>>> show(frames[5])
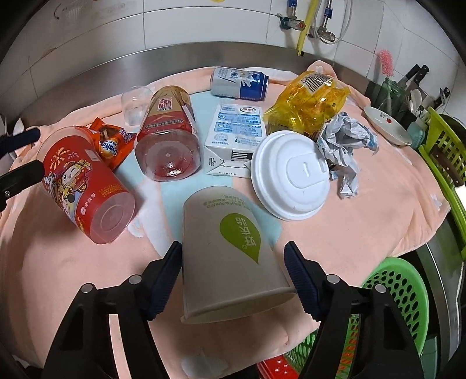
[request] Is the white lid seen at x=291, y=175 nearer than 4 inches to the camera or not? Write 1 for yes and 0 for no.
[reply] 0
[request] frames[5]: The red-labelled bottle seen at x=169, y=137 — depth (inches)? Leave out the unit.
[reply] 5.7
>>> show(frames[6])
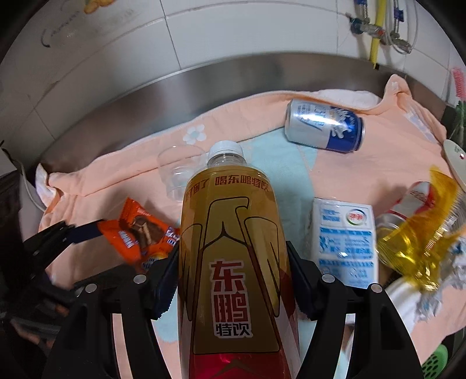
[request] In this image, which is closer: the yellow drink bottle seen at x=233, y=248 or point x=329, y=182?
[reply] yellow drink bottle seen at x=233, y=248
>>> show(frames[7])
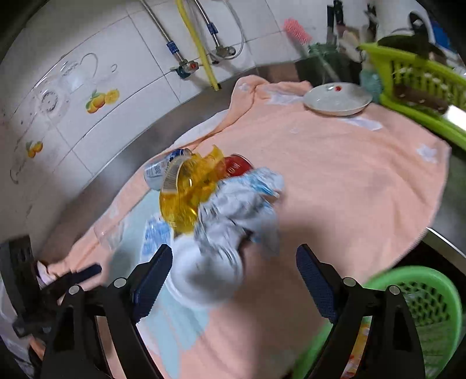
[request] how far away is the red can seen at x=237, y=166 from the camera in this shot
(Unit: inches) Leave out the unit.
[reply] 9.5
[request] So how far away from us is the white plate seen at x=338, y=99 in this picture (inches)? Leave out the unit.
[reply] 13.9
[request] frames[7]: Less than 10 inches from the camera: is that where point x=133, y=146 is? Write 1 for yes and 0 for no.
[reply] 0
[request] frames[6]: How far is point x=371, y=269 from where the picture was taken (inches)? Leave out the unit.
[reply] 4.0
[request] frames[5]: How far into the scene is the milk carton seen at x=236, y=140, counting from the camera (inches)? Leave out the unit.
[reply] 6.8
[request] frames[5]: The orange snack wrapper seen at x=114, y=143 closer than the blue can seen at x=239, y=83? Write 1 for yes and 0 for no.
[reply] 1
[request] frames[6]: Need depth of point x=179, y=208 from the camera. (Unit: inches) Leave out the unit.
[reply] 8.5
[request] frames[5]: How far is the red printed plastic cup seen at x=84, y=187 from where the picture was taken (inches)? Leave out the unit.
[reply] 4.2
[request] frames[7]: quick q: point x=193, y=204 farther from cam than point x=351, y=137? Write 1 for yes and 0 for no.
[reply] 0
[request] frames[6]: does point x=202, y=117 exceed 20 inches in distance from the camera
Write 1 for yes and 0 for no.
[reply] 0
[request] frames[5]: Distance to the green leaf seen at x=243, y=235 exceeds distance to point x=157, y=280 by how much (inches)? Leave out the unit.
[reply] 0.8
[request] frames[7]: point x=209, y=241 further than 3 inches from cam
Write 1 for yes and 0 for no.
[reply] 1
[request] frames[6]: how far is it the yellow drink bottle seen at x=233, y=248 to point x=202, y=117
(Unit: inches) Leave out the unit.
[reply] 10.0
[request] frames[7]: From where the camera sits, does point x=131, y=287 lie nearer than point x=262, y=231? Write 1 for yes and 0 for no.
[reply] 1
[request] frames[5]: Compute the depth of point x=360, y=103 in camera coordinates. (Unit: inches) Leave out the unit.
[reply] 16.0
